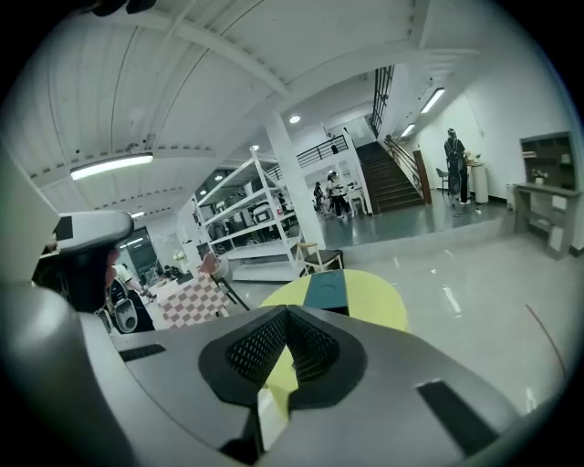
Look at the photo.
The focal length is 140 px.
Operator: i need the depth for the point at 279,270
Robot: From the look of it, the point at 279,270 is 7.4 feet from the camera.
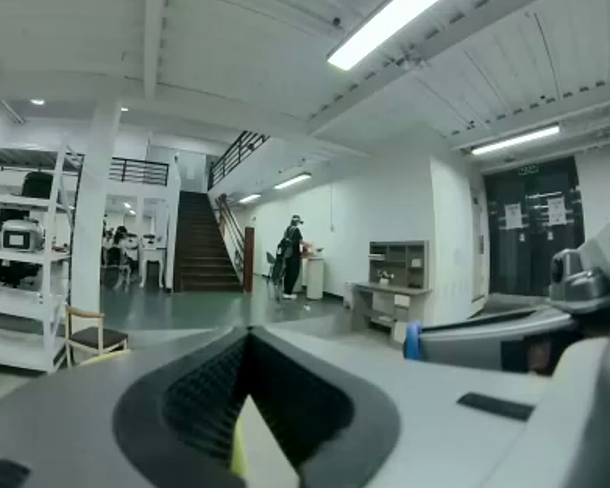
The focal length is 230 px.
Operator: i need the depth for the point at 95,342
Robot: From the look of it, the point at 95,342 is 4.0 feet from the camera.
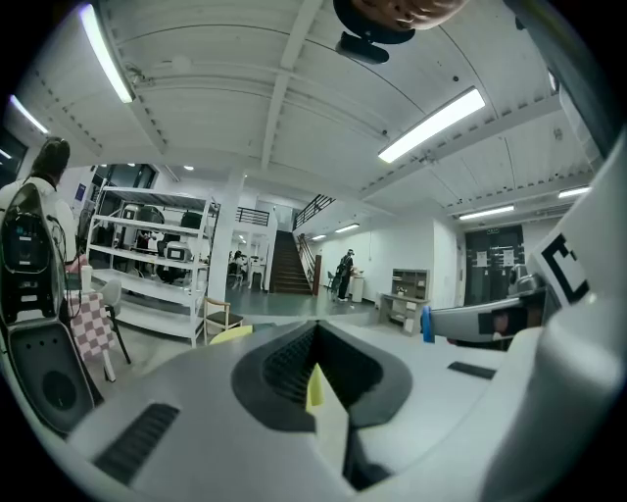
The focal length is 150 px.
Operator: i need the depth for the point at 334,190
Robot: From the look of it, the point at 334,190 is 8.8 feet from the camera.
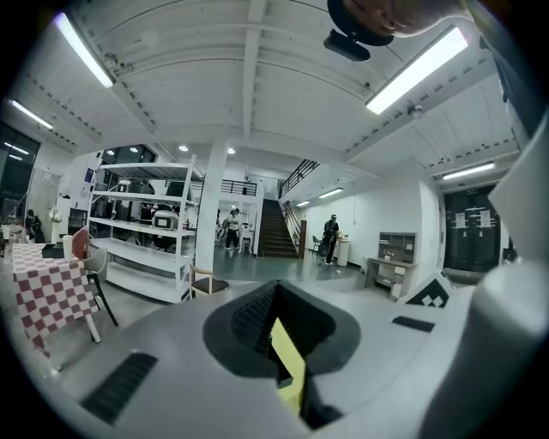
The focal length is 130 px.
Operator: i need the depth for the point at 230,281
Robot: From the look of it, the point at 230,281 is 6.0 feet from the camera.
